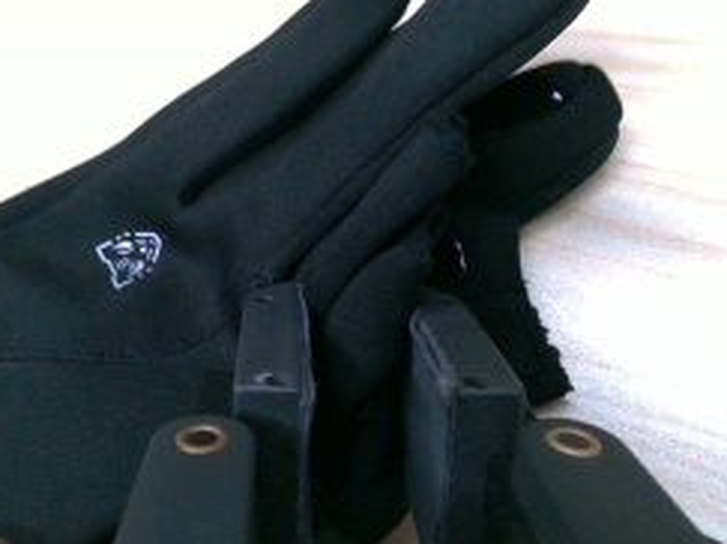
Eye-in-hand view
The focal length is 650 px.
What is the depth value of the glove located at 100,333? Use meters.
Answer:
0.112 meters.
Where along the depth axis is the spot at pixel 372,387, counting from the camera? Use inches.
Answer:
3.5 inches.
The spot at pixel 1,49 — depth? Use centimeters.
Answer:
21.0 centimeters.
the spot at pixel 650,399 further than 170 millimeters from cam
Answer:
No.
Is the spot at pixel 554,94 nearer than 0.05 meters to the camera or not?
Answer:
No.
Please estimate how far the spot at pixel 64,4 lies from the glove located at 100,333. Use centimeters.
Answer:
15.4 centimeters.
